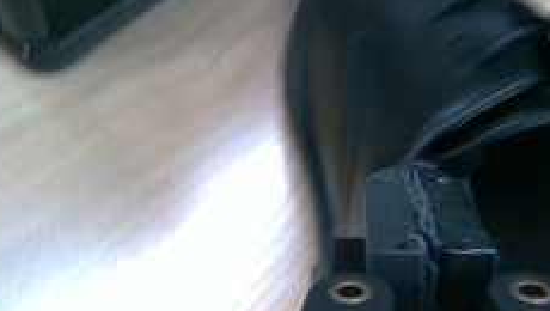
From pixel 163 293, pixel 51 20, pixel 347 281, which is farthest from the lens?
pixel 51 20

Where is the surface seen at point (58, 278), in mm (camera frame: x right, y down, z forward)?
(-77, 45, 198)

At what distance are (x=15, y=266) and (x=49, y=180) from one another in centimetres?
3.4

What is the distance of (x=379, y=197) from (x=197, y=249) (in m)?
0.12

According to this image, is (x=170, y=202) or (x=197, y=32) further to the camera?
(x=197, y=32)

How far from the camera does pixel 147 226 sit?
210 mm

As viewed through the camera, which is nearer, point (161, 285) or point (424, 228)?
point (424, 228)

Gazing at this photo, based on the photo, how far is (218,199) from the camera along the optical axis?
21.9 cm

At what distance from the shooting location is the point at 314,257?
0.21 meters

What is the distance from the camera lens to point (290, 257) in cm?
21.2

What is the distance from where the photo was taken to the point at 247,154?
0.751ft

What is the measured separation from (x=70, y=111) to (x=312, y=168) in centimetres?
10.0

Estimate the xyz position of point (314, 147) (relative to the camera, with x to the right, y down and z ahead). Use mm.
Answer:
(17, -3, 218)

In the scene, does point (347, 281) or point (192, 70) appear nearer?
point (347, 281)

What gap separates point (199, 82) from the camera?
240 millimetres

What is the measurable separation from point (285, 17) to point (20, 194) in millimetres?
140

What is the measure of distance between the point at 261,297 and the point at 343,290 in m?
0.13

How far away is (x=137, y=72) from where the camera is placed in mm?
238

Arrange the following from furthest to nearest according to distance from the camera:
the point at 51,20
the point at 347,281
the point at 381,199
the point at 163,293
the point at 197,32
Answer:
the point at 197,32
the point at 51,20
the point at 163,293
the point at 381,199
the point at 347,281

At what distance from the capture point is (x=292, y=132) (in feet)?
0.77

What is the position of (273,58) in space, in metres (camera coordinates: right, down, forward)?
(0.001, -0.045, 0.251)

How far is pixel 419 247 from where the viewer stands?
8.0 centimetres

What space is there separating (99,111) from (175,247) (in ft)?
0.21
